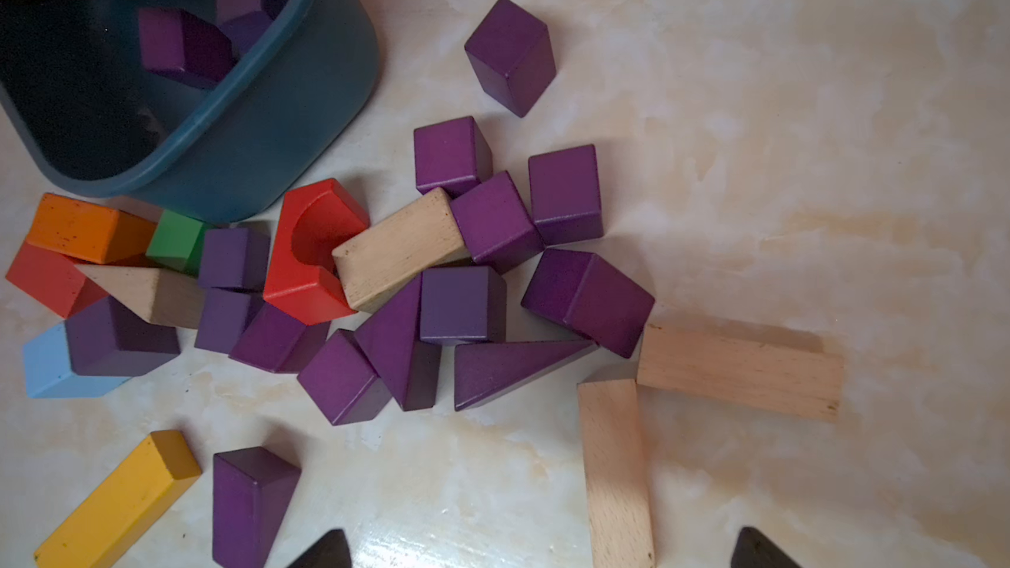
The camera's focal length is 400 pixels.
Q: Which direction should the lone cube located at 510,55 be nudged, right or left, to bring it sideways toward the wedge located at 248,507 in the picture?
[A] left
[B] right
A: A
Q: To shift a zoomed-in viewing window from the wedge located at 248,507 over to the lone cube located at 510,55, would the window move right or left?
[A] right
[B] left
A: A
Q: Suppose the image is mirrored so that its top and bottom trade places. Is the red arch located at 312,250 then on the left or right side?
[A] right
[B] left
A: B
